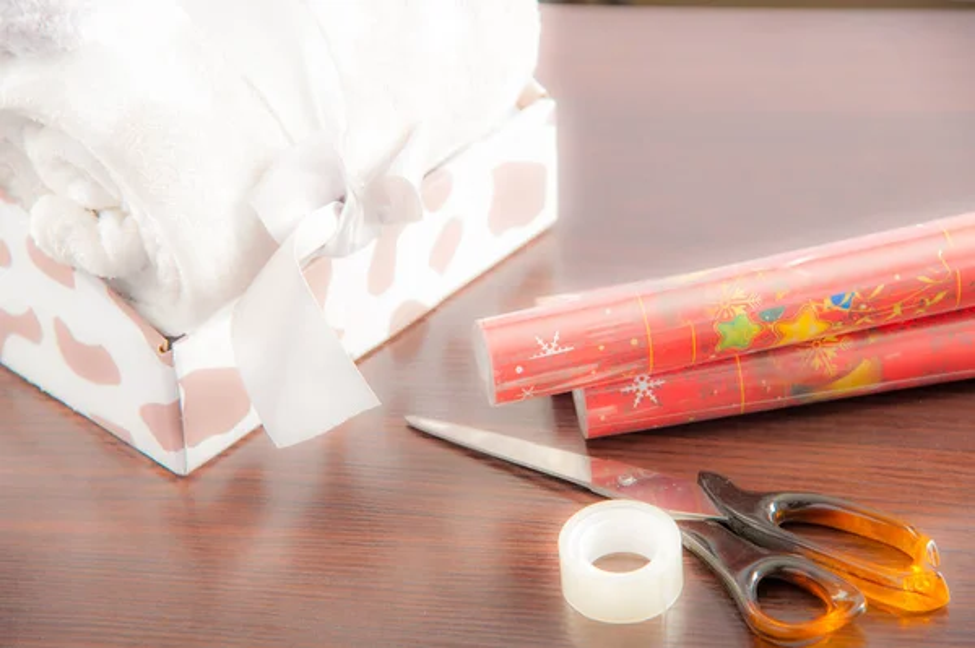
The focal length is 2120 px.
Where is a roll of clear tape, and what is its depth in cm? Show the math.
Location: (621, 540)
Opposite edges: (559, 536), (683, 587)
Span in the image = sqrt((683 - 559)^2 + (587 - 536)^2) = 134 px
True span ≈ 4.6 cm
Distance = focal length * true span / span in the image = 2120 * 4.6 / 134 = 72.8 cm
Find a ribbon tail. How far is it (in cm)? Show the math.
Location: (294, 349)
Opposite edges: (278, 249), (309, 437)
Span in the image = sqrt((309 - 278)^2 + (437 - 249)^2) = 191 px
True span ≈ 7.2 cm
Distance = focal length * true span / span in the image = 2120 * 7.2 / 191 = 79.9 cm
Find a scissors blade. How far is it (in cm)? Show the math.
Location: (580, 468)
Opposite edges: (408, 419), (723, 517)
Span in the image = sqrt((723 - 408)^2 + (517 - 419)^2) = 330 px
True span ≈ 12.2 cm
Distance = focal length * true span / span in the image = 2120 * 12.2 / 330 = 78.4 cm
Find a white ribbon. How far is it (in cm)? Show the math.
Location: (286, 301)
Opposite edges: (273, 440), (332, 142)
Span in the image = sqrt((332 - 273)^2 + (440 - 142)^2) = 304 px
True span ≈ 11.5 cm
Distance = focal length * true span / span in the image = 2120 * 11.5 / 304 = 80.2 cm
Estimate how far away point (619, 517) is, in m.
0.743
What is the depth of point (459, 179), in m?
0.897
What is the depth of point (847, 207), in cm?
94.7
